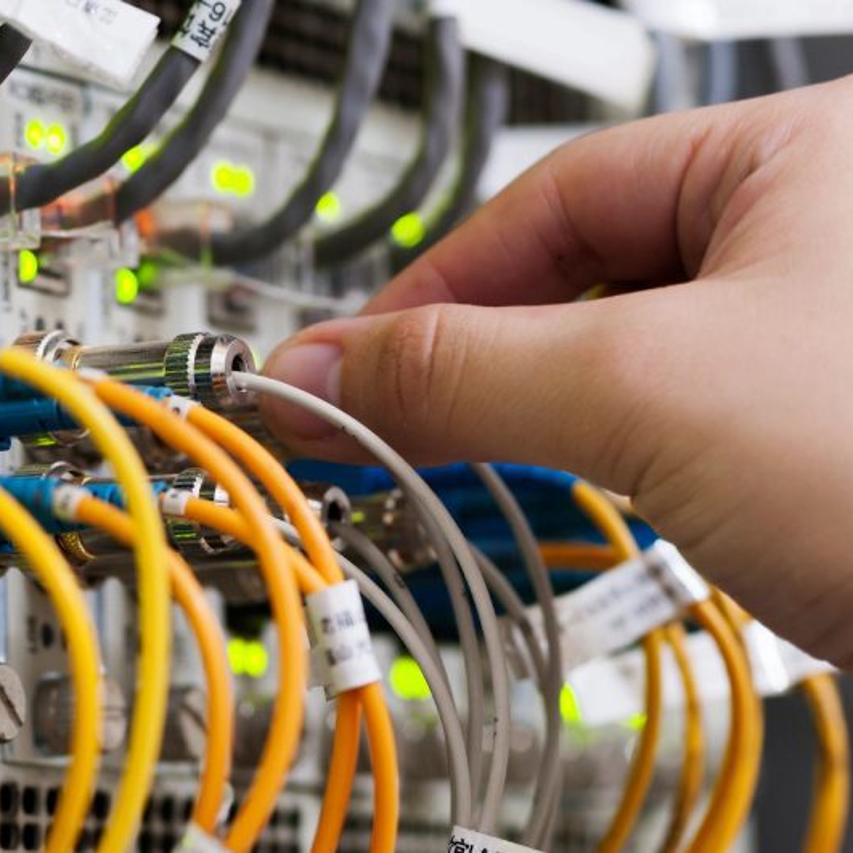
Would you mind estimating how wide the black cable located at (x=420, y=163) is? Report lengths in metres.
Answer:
Something like 0.005 metres.
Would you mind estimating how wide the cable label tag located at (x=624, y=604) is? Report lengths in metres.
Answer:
Something like 0.013 metres.
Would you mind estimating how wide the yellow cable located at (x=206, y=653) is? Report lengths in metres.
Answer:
Something like 0.003 metres.
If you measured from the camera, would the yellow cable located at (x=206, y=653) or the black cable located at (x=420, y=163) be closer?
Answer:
Looks like the yellow cable.
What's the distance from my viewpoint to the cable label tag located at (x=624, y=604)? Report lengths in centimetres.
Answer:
Looks like 46.5 centimetres.
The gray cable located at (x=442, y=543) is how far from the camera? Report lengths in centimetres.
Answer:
Roughly 42.1 centimetres from the viewpoint.
